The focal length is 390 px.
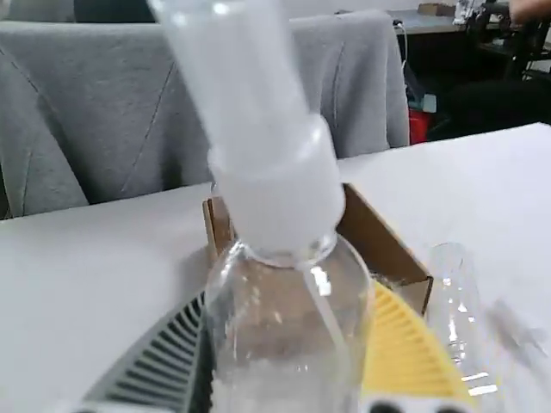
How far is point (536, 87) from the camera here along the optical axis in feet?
4.890

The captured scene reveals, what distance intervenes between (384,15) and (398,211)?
0.263m

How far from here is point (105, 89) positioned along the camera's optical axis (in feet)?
1.433

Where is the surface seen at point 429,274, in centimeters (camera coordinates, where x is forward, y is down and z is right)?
(30.3, 5.3, 11.8)

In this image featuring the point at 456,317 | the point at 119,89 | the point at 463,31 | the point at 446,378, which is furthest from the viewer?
the point at 463,31

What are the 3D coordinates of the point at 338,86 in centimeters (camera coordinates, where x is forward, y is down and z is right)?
(55.7, -17.2, 8.9)

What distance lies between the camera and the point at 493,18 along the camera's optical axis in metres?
1.966

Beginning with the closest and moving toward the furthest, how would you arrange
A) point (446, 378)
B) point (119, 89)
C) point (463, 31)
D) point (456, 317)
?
1. point (446, 378)
2. point (456, 317)
3. point (119, 89)
4. point (463, 31)

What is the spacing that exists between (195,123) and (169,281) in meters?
0.210

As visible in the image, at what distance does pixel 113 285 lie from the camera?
1.260 ft

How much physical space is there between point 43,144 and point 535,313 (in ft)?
1.747

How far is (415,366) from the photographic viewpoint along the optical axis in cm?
8.2

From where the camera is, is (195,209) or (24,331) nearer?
(24,331)

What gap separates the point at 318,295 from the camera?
86mm

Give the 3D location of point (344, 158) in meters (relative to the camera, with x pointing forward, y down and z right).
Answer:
(0.632, -0.078, 0.111)

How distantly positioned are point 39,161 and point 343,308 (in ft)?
1.572

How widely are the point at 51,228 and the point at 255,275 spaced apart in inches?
18.21

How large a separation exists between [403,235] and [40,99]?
0.427 meters

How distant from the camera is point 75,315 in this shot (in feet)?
1.154

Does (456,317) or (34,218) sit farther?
(34,218)

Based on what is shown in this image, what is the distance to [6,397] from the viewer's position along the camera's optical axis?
0.940 feet

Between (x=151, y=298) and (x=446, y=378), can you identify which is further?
(x=151, y=298)

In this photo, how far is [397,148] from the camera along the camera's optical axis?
0.627 m
